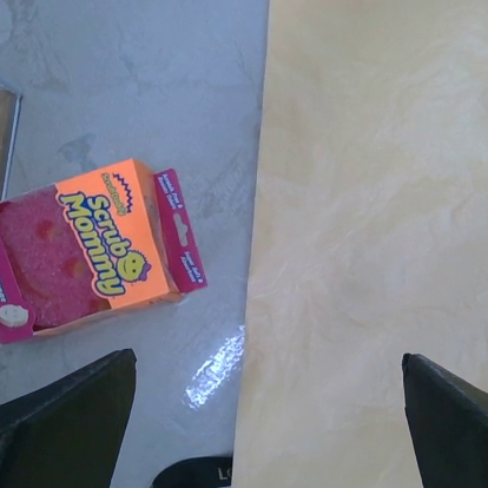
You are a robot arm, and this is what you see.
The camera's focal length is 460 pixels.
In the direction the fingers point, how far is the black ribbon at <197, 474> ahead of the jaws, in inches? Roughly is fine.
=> About 2 inches, forward only.
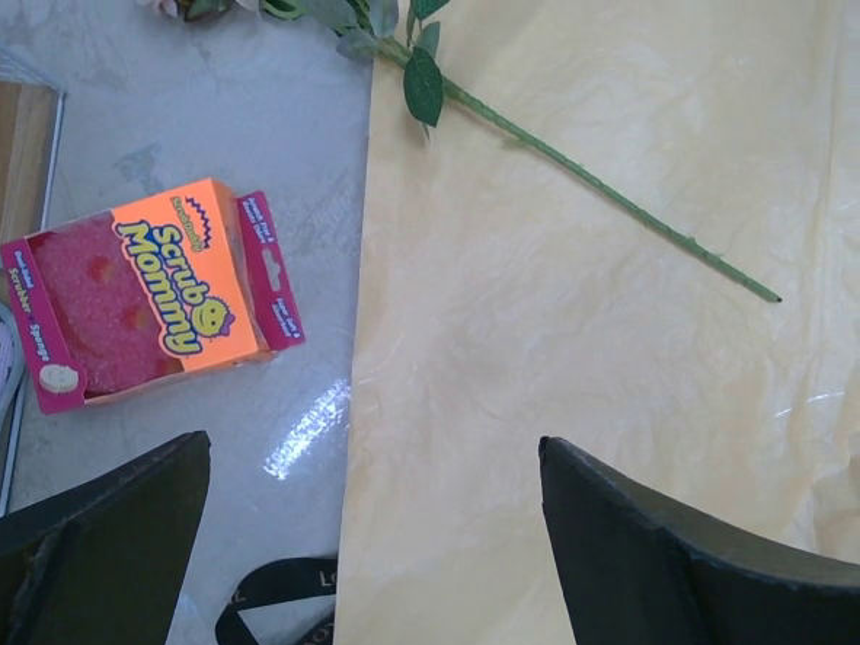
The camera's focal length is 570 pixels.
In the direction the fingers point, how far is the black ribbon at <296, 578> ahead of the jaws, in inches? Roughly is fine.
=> About 2 inches, forward only.
